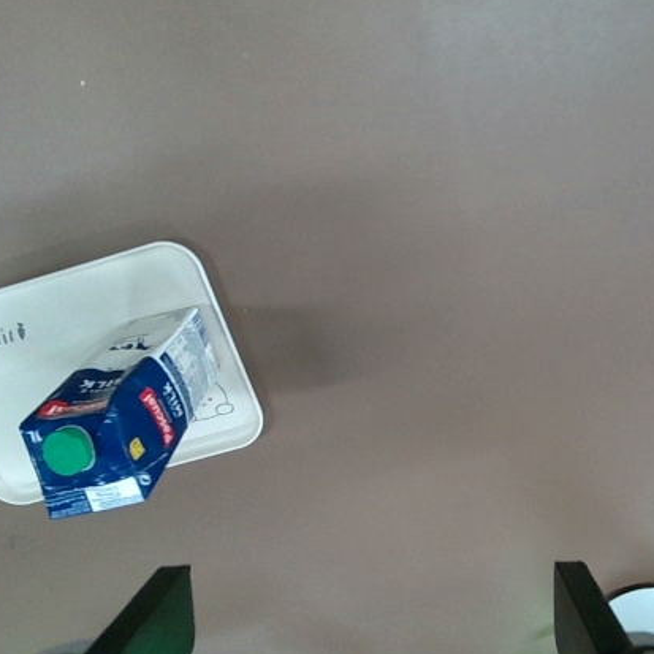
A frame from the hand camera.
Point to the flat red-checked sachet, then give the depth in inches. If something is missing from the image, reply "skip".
skip
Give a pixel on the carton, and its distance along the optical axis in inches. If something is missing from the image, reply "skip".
(110, 426), 16 in
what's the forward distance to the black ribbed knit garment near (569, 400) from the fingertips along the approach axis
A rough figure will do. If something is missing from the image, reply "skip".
skip
